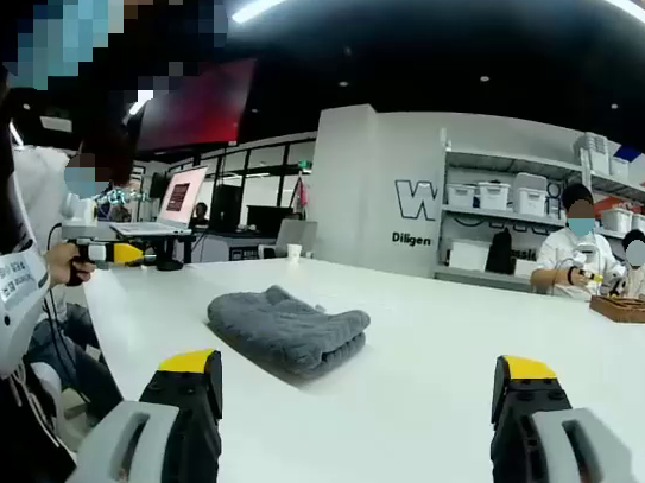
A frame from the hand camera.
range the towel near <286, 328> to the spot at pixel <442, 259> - 8.6 feet.
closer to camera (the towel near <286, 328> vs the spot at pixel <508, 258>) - The towel near <286, 328>.
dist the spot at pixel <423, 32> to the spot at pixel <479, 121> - 4.6 feet.
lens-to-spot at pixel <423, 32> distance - 5.1 feet.
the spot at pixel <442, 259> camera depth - 8.5 feet.
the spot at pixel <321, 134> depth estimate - 10.4 feet.
